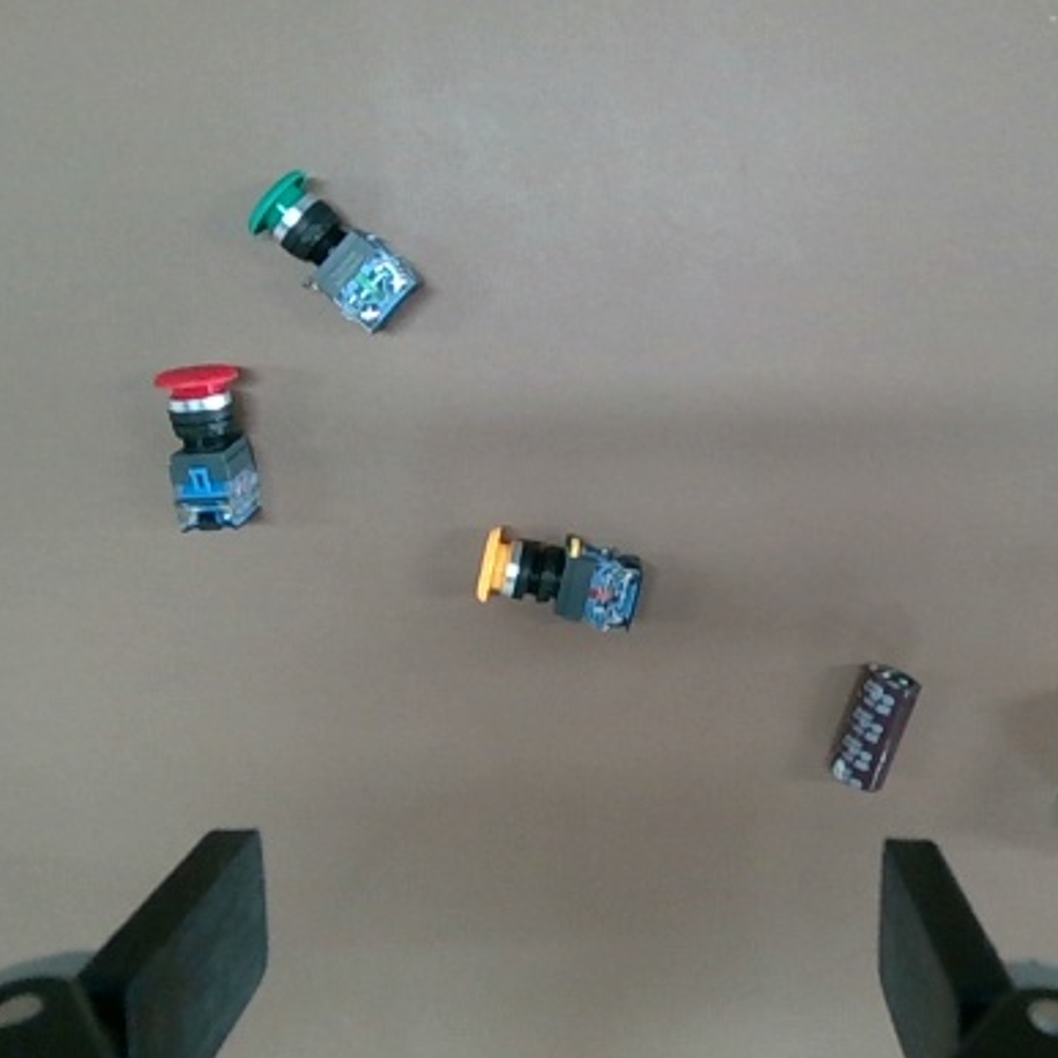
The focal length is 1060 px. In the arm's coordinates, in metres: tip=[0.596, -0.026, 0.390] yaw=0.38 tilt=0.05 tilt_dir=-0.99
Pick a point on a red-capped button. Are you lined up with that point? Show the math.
Red-capped button: pixel (187, 381)
Spot straight below the gripper: (616, 474)
Error right in the image ~ -0.204 m
Error up in the image ~ 0.053 m
Image right, in the arm's axes = (cos(yaw), sin(yaw)) = (cos(0.38), sin(0.38)) = (0.929, 0.371)
Image up, in the arm's axes = (-sin(yaw), cos(yaw)) = (-0.371, 0.929)
Move = error right * image right + error up * image up = -0.204 * (0.929, 0.371) + 0.053 * (-0.371, 0.929) = (-0.209, -0.026) m
Goal = tip + move = (0.596, -0.026) + (-0.209, -0.026) = (0.387, -0.052) m
Length of the move = sqrt((-0.209)**2 + (-0.026)**2) = 0.211 m
Lined up (within 0.02 m)? 0.211 >= 0.02, so no
